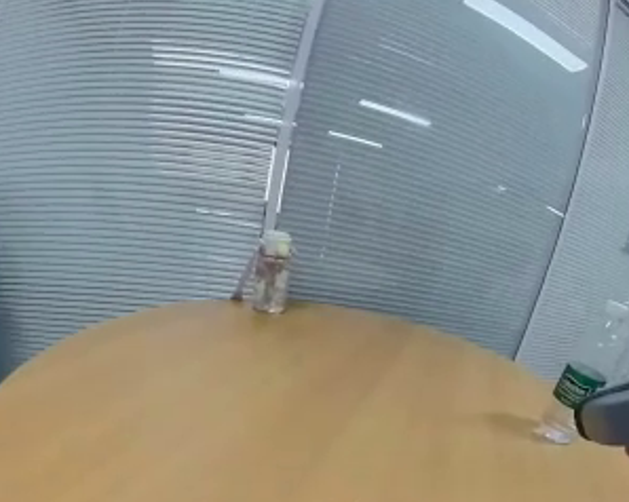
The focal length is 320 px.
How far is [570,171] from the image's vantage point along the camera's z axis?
1.071m

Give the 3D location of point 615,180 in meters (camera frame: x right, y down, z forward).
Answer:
(1.284, -0.433, 1.103)

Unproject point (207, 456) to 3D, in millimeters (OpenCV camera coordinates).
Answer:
(-110, 183, 257)

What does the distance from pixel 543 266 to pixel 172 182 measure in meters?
1.332

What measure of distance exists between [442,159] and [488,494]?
988mm

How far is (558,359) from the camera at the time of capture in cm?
117.7

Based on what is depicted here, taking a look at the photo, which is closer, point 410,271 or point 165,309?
point 165,309

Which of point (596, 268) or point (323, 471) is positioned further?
point (596, 268)

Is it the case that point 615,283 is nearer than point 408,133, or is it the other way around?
point 408,133

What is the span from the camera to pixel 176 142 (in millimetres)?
917

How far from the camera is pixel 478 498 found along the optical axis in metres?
0.214

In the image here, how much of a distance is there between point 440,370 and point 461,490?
31.4 cm

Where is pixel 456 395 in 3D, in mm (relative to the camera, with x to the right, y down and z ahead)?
(225, 221, 433)

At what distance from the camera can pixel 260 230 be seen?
973 mm

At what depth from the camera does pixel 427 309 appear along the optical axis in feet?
3.487

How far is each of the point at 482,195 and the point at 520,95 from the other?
403 millimetres

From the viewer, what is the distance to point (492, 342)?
111.6 cm

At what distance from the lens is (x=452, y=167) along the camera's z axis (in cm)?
101.8

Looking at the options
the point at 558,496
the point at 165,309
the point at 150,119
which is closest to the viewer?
the point at 558,496

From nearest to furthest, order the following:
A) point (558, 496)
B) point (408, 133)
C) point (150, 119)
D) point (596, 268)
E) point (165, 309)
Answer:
point (558, 496) → point (165, 309) → point (150, 119) → point (408, 133) → point (596, 268)

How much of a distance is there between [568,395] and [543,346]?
1.092 metres

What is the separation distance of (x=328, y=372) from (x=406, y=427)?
0.164 m

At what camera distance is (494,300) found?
109.4 centimetres
